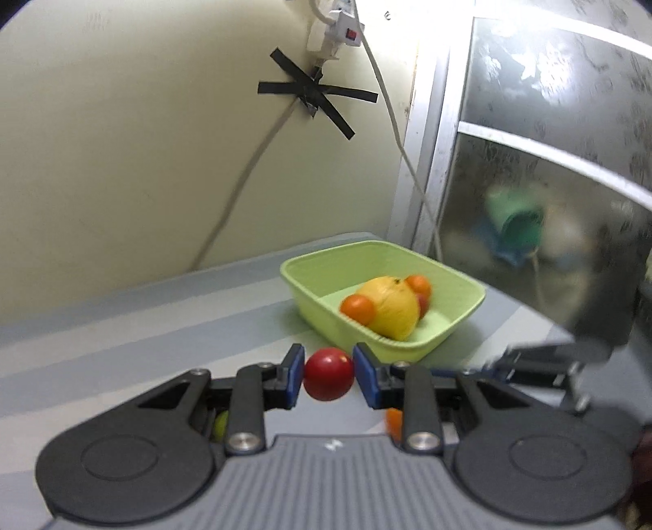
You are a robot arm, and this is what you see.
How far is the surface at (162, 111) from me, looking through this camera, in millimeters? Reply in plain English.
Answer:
The surface at (162, 111) has a depth from the camera of 279mm.
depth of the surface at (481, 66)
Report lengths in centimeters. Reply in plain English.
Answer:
From the lens, the surface at (481, 66) is about 43.9cm away.
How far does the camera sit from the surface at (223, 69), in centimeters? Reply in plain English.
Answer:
The distance from the camera to the surface at (223, 69) is 29.9cm.
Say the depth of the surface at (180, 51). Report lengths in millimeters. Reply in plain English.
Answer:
The estimated depth of the surface at (180, 51) from the camera is 250mm.
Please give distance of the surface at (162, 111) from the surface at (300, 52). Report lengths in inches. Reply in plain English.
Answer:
Measured point to point, the surface at (162, 111) and the surface at (300, 52) are 8.4in apart.
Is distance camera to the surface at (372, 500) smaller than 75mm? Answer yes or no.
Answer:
Yes
